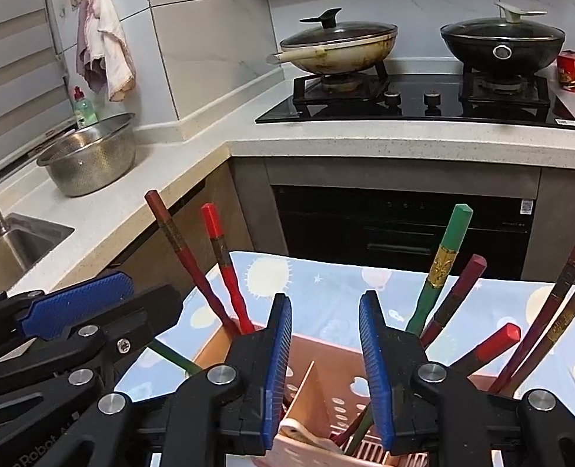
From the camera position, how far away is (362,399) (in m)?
0.233

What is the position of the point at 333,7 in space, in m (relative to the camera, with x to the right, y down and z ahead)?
(0.138, -0.762, 1.055)

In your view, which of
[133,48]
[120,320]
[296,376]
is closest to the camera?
[120,320]

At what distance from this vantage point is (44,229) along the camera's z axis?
65.3 centimetres

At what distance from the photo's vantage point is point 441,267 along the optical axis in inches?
5.96

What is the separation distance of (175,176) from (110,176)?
0.599 ft

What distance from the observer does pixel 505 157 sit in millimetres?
569

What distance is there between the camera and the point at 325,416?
0.258 metres

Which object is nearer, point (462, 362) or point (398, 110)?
point (462, 362)

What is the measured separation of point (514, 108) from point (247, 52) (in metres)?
0.821

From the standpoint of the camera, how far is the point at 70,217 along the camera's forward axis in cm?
66.7

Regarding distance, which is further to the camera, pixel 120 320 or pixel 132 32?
pixel 132 32

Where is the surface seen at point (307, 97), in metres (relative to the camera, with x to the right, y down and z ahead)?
(0.050, -0.363, 0.927)

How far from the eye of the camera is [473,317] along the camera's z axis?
0.353m

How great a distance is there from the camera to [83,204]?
707mm

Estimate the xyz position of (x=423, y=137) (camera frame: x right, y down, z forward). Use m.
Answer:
(0.253, -0.178, 0.632)

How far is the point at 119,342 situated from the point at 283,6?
131.6cm

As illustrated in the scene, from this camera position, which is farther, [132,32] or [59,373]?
[132,32]

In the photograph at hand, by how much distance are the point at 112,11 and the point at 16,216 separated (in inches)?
22.86

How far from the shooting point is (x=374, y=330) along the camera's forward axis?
0.102 m

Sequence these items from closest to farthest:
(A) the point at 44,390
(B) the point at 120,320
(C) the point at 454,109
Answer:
(A) the point at 44,390, (B) the point at 120,320, (C) the point at 454,109

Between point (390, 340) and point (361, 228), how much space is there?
2.457 feet
